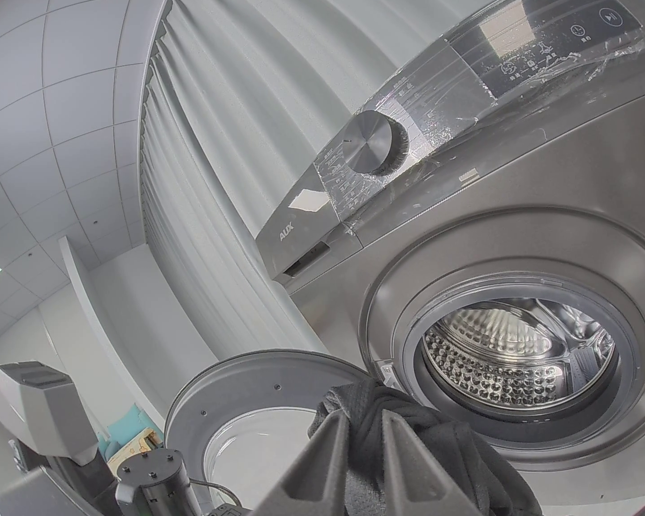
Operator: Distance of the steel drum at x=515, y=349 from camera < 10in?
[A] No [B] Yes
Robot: [A] No
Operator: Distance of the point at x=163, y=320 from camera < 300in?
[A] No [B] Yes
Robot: [B] Yes
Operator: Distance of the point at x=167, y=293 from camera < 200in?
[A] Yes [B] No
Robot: [A] Yes
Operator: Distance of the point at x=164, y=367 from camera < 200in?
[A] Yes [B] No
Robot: [A] Yes
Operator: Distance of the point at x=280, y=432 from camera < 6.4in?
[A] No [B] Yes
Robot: [A] No
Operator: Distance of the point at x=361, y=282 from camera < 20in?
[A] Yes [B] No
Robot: [A] Yes
